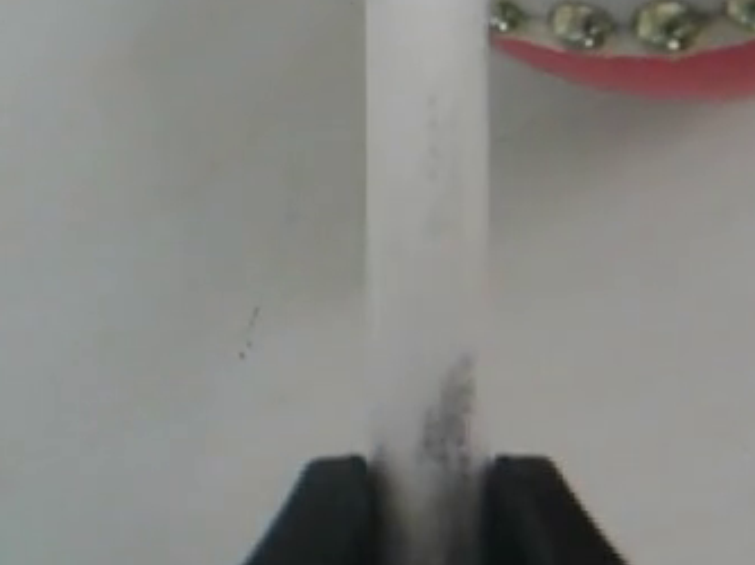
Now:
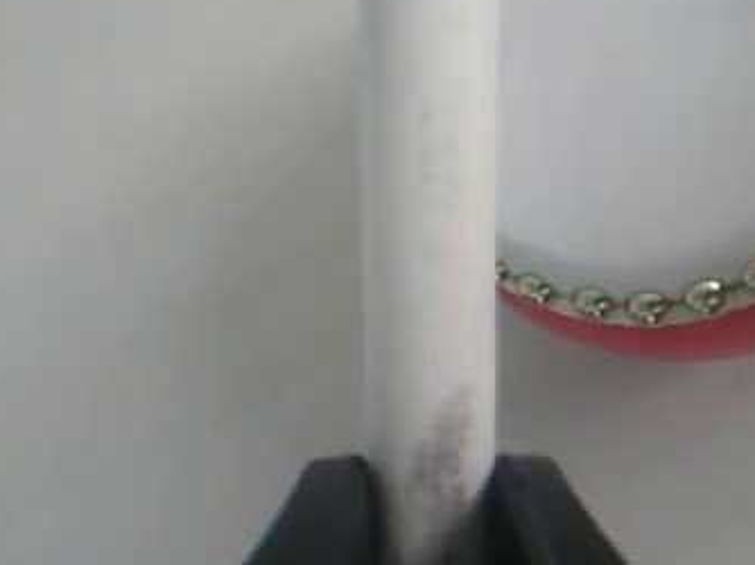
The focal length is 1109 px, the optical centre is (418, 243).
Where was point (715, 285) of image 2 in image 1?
out of view
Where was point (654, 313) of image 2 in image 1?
[677, 35]
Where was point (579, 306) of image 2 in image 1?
[560, 32]
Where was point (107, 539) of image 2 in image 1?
[64, 336]
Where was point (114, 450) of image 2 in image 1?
[57, 237]
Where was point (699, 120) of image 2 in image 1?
out of view
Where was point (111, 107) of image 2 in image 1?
out of view
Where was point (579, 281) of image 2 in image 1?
out of view
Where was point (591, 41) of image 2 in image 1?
out of view
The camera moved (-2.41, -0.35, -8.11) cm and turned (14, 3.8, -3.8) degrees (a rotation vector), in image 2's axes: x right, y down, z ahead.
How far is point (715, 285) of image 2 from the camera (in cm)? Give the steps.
In image 1: out of view, so can't triangulate
Depth ≈ 22.1 cm
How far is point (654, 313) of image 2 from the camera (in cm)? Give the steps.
In image 1: (677, 35)
Lens distortion: small
Corrected for the turn = (677, 35) rotated by (-14, -3.8, 3.8) degrees = (601, 324)
Shift in x = 601 − 654 = -53 px
Pixels from centre = 601 − 418 = 183 px
Depth = (focal length × move right − pixels from centre × move ahead) ÷ shift = (1109 × (-2.41) − 183 × (-8.11)) ÷ (-53) = (-2672.69 − (-1484.13)) ÷ (-53) = -1188.56 ÷ (-53) = 22.4 cm
